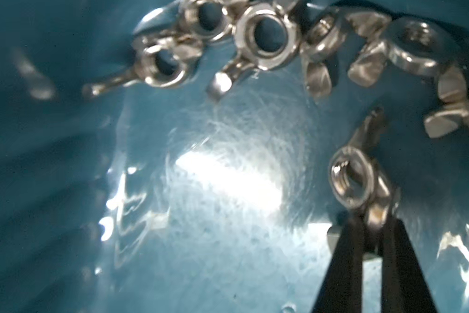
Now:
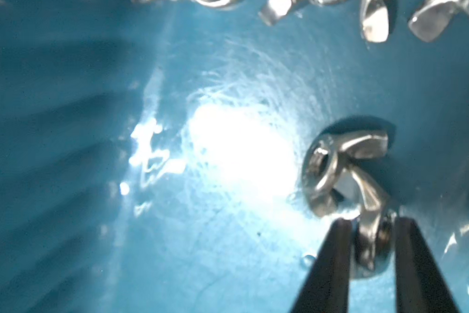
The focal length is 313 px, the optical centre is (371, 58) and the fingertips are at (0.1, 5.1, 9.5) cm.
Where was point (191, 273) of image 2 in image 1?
out of view
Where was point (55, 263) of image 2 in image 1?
out of view
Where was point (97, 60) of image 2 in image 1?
[59, 155]
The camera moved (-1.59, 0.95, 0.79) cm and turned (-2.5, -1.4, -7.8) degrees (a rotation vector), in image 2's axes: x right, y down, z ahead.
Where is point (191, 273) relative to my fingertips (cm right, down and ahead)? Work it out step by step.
Same point in image 1: out of view, so can't triangulate
Depth by eye ≈ 11.0 cm
Right of the camera ≈ -6.4 cm
Down from the camera ≈ 7.1 cm
Offset = (right, down, depth) - fingertips = (-6.4, 7.1, 11.0) - (0.1, 5.1, 9.5) = (-6.5, 2.0, 1.5) cm
If I closed now, would that point be between the fingertips? no
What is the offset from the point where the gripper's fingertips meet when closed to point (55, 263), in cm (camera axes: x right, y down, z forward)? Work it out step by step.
Same point in image 1: out of view, so can't triangulate
Depth by eye ≈ 9.6 cm
Right of the camera ≈ -9.8 cm
Down from the camera ≈ 5.9 cm
Offset = (right, down, depth) - fingertips = (-9.8, 5.9, 9.6) - (0.1, 5.1, 9.5) = (-9.9, 0.8, 0.1) cm
If I closed now, would that point be between the fingertips? no
